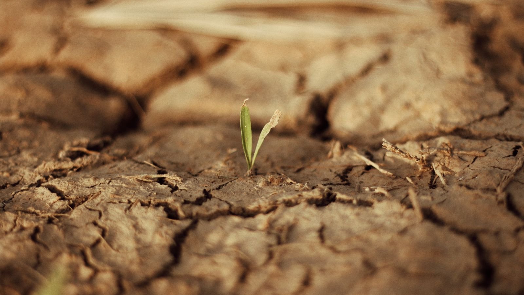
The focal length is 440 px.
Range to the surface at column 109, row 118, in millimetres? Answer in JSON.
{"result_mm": 278}

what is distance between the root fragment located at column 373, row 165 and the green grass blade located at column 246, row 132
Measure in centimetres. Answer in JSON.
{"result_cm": 6.2}

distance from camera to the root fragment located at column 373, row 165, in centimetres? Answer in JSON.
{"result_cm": 20.7}

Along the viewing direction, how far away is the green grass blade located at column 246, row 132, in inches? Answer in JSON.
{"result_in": 8.2}

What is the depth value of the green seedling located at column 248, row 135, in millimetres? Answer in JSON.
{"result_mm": 208}

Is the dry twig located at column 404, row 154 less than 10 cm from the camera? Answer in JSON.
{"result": false}

